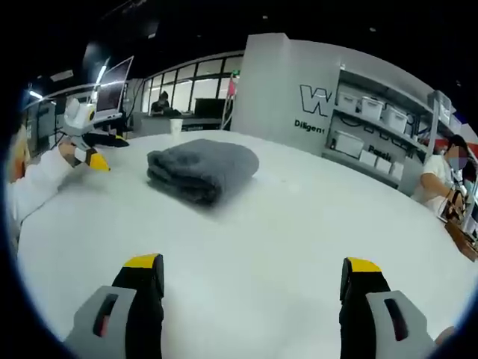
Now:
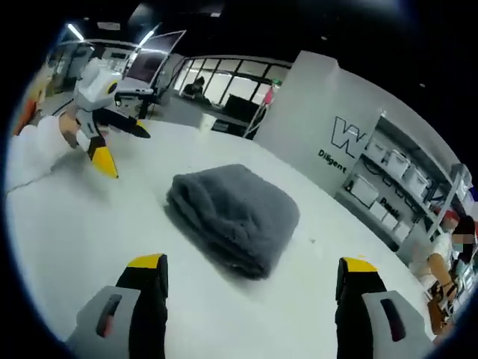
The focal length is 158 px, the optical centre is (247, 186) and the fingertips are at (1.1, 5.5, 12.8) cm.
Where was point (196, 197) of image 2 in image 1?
[164, 160]
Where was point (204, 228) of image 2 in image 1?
[173, 178]
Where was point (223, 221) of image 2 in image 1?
[184, 166]
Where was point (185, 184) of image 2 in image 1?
[156, 156]
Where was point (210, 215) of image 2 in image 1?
[175, 167]
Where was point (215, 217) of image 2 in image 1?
[179, 167]
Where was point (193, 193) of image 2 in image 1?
[161, 159]
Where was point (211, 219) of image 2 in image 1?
[177, 170]
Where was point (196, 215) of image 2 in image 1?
[166, 172]
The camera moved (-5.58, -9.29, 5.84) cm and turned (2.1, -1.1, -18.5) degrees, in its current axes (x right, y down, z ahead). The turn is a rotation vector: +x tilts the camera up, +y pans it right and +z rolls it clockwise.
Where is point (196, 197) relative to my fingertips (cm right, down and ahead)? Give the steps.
In image 1: (164, 160)
Lens distortion: too large to triangulate
Depth by eye ≈ 19.1 cm
Right of the camera ≈ -6.4 cm
Down from the camera ≈ 1.4 cm
From the fingertips = (right, down, depth) - fingertips = (-6.4, 1.4, 19.1) - (1.1, 5.5, 12.8) = (-7.5, -4.1, 6.3) cm
Between the fingers? no
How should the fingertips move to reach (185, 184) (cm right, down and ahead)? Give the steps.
In image 1: (156, 156)
Lens distortion: too large to triangulate
Depth by eye ≈ 19.5 cm
Right of the camera ≈ -8.0 cm
Down from the camera ≈ -0.3 cm
From the fingertips = (right, down, depth) - fingertips = (-8.0, -0.3, 19.5) - (1.1, 5.5, 12.8) = (-9.1, -5.8, 6.7) cm
Between the fingers? no
